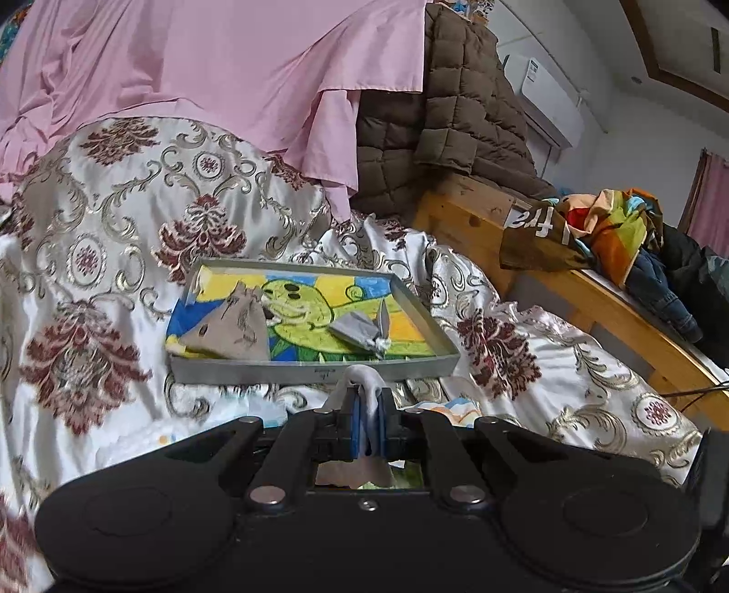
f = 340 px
- Give me the depth of pixel [203, 447]. Give it in centimeters.
- Pixel [203, 447] lies at roughly 7.8 centimetres from the camera.
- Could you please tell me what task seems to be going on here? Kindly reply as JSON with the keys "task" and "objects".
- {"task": "picking up pieces of cloth and placing them in a tray", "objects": ["cloths", "tray"]}
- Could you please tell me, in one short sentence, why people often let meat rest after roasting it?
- Resting helps the meat keep its juices when it is cut.
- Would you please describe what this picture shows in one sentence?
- A black gripper holds a pale greyish cloth over a patterned bed, where a grey tray with a colourful cartoon lining holds two more cloths, with draped fabrics and clothes in the background.
- Estimate how far from the lens pixel [560, 104] is. Give it in centimeters.
- The depth of pixel [560, 104] is 139.6 centimetres.
